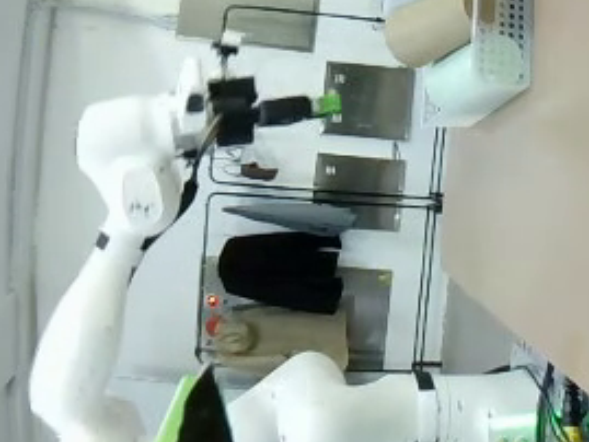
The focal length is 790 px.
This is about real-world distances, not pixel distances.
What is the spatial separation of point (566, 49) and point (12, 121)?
369.8cm

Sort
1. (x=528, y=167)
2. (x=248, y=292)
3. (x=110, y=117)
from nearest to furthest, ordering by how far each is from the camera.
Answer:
(x=528, y=167)
(x=110, y=117)
(x=248, y=292)

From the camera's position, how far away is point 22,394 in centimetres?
432.2

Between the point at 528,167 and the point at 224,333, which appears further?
the point at 224,333

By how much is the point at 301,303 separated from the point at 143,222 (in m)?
3.220

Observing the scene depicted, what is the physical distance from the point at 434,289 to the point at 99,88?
2.141m

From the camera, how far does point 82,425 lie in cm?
98.1

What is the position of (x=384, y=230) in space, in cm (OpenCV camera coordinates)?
(48.1, 5.5, 427.7)

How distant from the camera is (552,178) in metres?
0.771

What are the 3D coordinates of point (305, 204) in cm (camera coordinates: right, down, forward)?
(5.5, -8.5, 417.9)

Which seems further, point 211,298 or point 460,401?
point 211,298

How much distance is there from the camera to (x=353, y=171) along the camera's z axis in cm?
422.4

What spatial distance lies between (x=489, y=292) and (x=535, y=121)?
0.242m

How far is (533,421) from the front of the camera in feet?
3.526

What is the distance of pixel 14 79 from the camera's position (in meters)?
3.935

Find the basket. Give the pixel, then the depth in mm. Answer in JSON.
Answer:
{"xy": [500, 22], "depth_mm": 856}

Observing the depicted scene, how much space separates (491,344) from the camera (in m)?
3.476

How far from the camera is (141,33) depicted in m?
4.219
